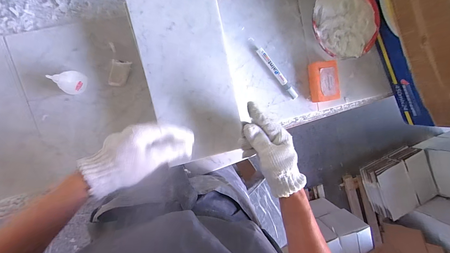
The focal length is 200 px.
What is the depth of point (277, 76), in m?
0.467
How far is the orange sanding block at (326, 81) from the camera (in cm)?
48.9
